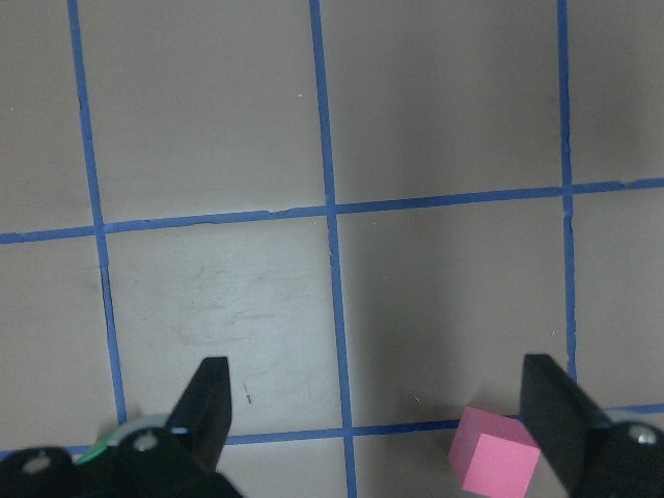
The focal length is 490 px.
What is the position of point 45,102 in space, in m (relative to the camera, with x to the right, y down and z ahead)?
(-0.293, -0.144, 0.480)

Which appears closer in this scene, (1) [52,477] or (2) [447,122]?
(1) [52,477]

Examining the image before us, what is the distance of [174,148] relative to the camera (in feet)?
1.589

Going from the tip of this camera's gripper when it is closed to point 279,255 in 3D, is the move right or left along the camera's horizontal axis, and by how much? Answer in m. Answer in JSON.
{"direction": "left", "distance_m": 0.073}

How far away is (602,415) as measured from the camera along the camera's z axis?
4.29 inches

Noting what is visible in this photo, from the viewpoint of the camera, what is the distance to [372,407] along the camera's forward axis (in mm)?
510

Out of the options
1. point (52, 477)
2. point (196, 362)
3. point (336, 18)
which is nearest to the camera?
point (52, 477)

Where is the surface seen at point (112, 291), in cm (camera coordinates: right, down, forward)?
(-23.5, 4.5, 50.0)

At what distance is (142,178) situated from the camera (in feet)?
1.600

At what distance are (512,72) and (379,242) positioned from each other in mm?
211

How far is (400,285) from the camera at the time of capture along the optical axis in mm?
497

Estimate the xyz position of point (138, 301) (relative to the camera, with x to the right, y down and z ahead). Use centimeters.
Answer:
(-20.8, 5.6, 50.1)

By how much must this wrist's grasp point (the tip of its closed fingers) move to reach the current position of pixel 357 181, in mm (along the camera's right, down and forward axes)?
(6, -105, 327)

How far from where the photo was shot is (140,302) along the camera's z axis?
1.642ft

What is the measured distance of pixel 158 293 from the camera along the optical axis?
0.499 metres

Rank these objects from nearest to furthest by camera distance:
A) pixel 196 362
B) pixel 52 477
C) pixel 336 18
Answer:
pixel 52 477, pixel 336 18, pixel 196 362

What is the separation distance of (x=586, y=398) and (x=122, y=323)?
0.482 m

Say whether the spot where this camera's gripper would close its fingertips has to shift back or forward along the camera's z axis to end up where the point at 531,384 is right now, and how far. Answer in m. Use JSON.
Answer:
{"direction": "back", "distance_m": 0.023}

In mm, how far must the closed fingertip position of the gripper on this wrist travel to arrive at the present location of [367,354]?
353

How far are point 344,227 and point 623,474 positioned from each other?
16.28 inches

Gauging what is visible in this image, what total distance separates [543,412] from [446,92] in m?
0.403

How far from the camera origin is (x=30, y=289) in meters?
0.500

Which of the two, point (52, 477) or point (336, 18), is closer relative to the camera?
point (52, 477)

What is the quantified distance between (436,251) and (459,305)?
61mm

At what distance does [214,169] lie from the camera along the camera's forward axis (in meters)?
0.486

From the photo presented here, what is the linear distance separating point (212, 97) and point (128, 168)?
0.111 meters
